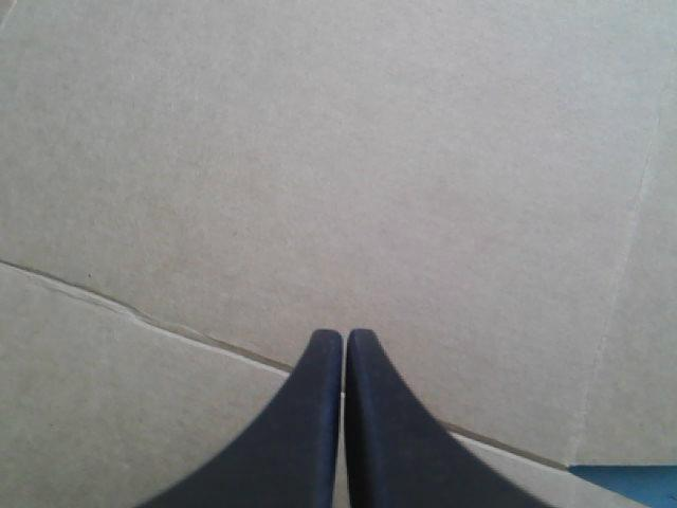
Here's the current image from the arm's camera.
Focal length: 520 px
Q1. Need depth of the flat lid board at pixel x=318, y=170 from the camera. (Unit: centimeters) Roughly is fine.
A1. 28 cm

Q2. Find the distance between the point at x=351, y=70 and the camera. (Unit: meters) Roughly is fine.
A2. 0.31 m

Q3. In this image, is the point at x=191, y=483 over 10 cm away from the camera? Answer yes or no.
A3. No

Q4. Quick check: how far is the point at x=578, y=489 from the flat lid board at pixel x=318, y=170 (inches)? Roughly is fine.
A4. 7 in

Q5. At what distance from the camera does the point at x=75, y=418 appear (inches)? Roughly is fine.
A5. 9 in

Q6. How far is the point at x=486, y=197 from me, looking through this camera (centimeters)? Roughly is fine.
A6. 27 cm

